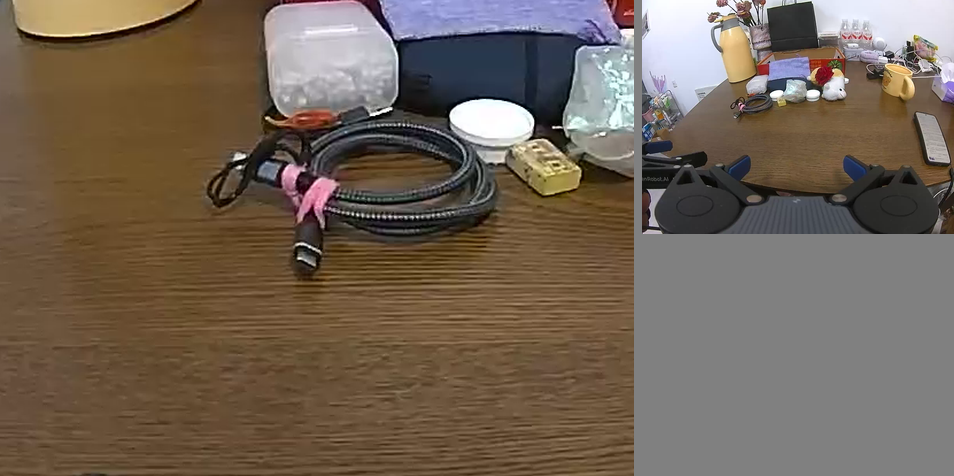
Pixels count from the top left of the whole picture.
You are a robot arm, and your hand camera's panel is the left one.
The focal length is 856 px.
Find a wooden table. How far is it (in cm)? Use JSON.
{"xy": [404, 374], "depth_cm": 29.3}
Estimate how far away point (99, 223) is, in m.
0.361
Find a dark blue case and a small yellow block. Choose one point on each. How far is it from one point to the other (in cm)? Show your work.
Dark blue case: pixel (485, 69), depth: about 42.6 cm
Small yellow block: pixel (548, 169), depth: about 37.9 cm
Difference in the image plane: about 6.2 cm
Depth difference = 42.6 - 37.9 = 4.7 cm
Distance = sqrt(difference in the image plane^2 + depth difference^2) = sqrt(6.2^2 + 4.7^2) = 7.8 cm
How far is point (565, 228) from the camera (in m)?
0.365
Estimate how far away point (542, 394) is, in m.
0.286
